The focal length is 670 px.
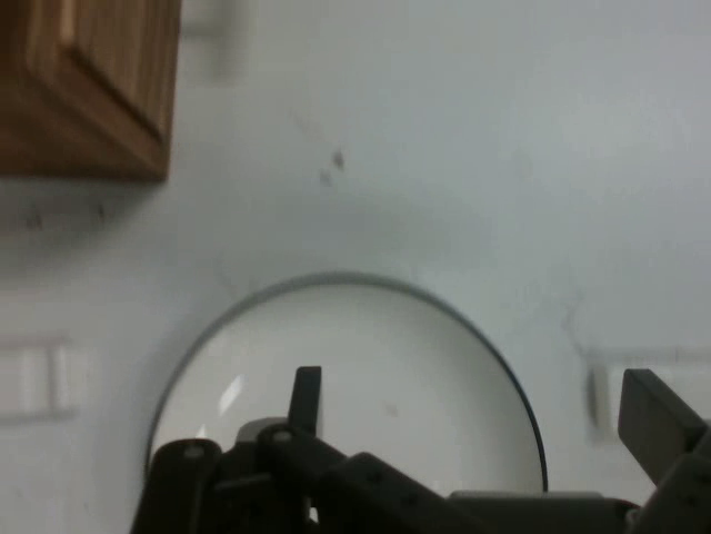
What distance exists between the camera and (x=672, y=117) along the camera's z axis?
352 millimetres

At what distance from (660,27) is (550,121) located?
0.078 meters

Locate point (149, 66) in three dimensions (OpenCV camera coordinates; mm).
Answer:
(-96, -93, 315)

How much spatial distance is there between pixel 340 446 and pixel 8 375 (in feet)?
0.560

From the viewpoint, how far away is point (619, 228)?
34.5cm

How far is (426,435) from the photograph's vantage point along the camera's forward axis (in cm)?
33.2

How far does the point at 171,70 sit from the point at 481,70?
0.542 feet

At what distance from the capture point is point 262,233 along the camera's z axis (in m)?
0.355

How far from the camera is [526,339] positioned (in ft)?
1.114

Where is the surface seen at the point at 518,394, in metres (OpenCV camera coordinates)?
(0.076, 0.060, 0.318)

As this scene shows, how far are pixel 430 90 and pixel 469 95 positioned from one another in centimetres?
2.1

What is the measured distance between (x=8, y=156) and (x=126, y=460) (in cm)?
15.8

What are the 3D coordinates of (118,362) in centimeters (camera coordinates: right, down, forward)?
(-12.3, 5.0, 34.9)

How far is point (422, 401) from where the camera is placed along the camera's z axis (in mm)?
333

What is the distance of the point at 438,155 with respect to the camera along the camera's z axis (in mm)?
356

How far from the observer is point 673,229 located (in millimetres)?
343

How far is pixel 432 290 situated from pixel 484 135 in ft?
0.288

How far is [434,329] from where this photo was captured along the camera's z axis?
12.84 inches
